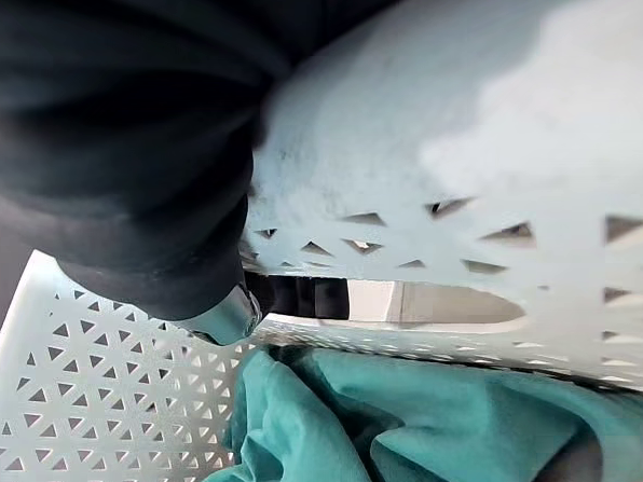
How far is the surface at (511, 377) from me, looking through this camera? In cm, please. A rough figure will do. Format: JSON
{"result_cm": 10}

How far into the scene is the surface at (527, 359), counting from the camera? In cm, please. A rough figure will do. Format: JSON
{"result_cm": 10}

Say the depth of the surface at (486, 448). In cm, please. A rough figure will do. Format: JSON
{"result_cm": 10}

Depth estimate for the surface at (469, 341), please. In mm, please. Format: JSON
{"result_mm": 97}

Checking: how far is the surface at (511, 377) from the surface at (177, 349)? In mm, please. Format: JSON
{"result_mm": 163}

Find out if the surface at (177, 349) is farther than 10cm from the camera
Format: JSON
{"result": true}

